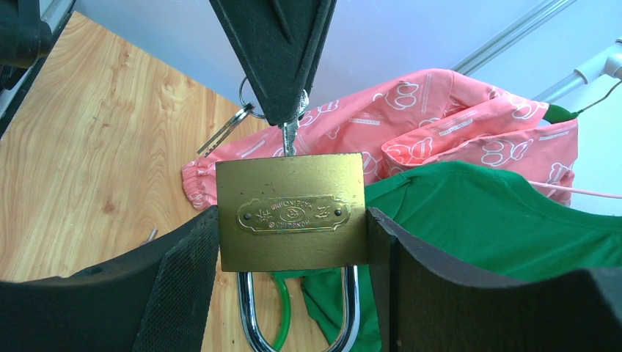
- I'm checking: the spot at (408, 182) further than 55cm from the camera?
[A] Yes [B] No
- [B] No
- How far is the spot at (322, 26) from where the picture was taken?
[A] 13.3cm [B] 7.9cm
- [A] 13.3cm
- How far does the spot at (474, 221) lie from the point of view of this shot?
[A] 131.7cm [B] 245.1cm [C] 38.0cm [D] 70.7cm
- [C] 38.0cm
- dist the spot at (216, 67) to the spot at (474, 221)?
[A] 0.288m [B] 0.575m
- [B] 0.575m
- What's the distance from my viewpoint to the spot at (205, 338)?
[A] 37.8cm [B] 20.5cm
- [A] 37.8cm
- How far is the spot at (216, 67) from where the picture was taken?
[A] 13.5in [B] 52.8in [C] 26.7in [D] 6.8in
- [C] 26.7in
